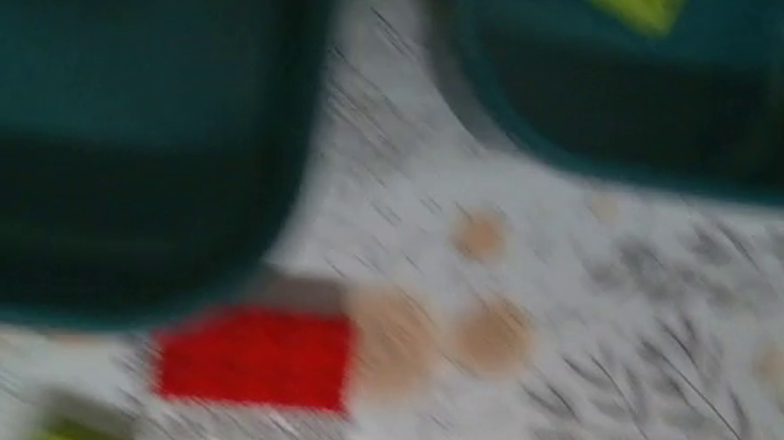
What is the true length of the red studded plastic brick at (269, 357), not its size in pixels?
About 6.0 centimetres.
